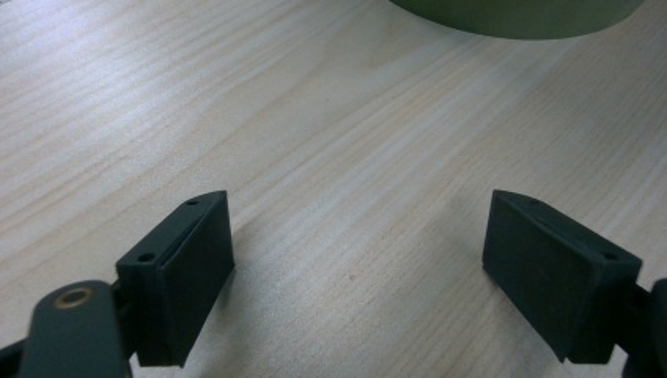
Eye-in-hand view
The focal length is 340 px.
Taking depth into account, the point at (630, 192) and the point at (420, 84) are 8.4 centimeters apart.
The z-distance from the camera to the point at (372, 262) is 10.4 centimeters.
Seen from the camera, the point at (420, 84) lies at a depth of 14.1 centimeters.
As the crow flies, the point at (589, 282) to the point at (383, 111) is 9.1 centimeters.
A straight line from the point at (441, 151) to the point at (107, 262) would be 11.6 centimeters long.
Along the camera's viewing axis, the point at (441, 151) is 12.5 centimeters out.
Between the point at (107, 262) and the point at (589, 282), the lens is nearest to the point at (589, 282).
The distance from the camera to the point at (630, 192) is 11.8 centimeters.
